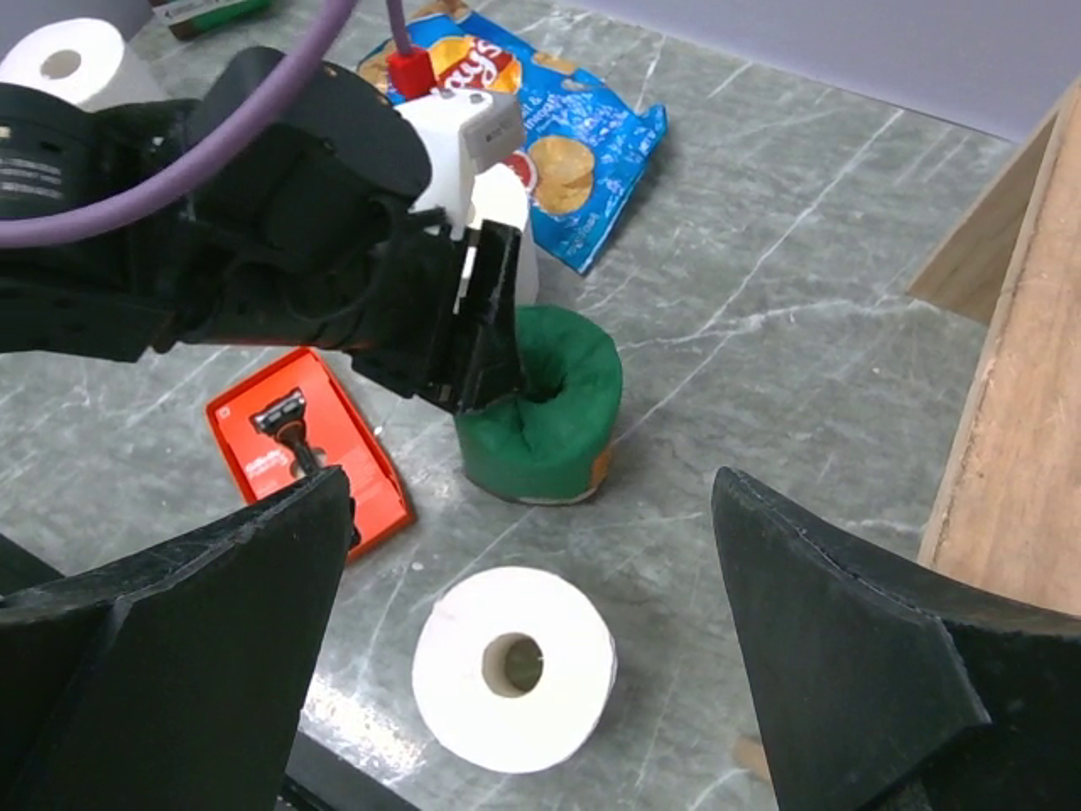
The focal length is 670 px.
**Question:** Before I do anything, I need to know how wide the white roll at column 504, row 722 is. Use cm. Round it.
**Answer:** around 11 centimeters

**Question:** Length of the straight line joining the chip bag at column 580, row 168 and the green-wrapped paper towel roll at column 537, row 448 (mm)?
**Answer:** around 301 millimeters

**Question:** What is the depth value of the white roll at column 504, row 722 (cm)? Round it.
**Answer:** around 36 centimeters

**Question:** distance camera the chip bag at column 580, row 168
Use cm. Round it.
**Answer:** around 58 centimeters

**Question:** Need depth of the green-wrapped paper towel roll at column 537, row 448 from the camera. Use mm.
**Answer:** around 398 millimeters

